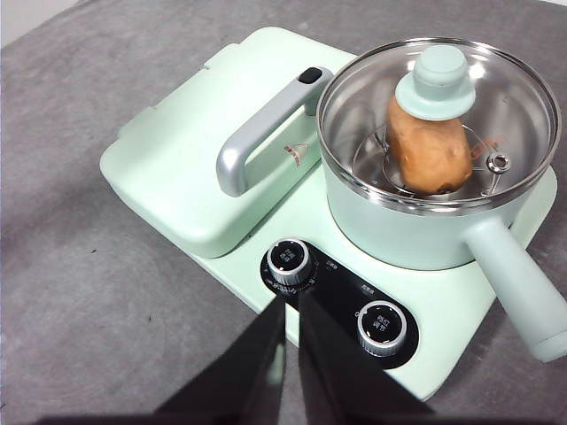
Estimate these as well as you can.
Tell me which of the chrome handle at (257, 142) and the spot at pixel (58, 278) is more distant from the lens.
The spot at pixel (58, 278).
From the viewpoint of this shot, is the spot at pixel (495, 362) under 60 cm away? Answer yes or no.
Yes.
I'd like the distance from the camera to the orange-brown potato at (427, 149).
26.9 cm.
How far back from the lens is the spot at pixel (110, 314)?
37.8 cm.
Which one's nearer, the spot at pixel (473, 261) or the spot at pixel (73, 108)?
The spot at pixel (473, 261).
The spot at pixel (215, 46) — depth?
59.7 cm.
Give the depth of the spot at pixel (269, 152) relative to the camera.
33.5 cm.
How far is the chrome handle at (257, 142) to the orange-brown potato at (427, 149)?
12.5 cm.
